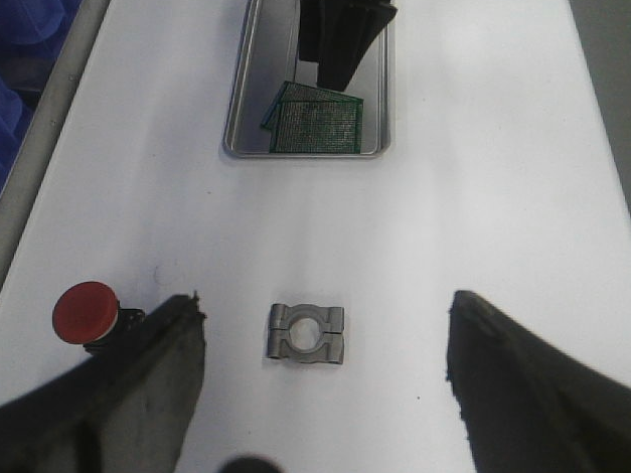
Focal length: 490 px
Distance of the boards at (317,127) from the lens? About 43.5 cm
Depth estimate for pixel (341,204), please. About 40.2 cm
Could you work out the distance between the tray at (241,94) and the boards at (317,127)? About 8.4 cm
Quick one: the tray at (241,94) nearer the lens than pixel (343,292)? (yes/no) No
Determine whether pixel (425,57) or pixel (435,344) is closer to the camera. Pixel (435,344)
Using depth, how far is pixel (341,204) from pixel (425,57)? About 17.7 cm
